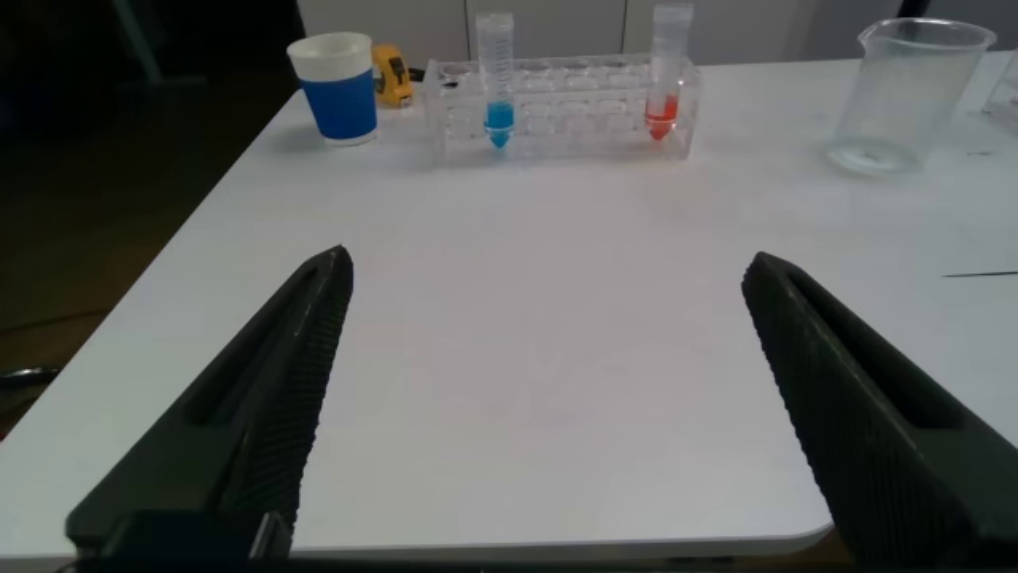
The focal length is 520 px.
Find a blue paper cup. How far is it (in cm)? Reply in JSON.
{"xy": [330, 56], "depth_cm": 45.5}
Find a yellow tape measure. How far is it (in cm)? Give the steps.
Pixel: (393, 89)
Edge pixels: (391, 46), (394, 106)
Span in the image = √((394 − 391)² + (106 − 46)²) = 60 px
Real span ≈ 6.4 cm
Distance = focal length × real span ÷ span in the image = 520 × 6.4 ÷ 60 = 55.5 cm
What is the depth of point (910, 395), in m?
0.077
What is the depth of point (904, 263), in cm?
34.5
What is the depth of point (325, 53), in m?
0.497
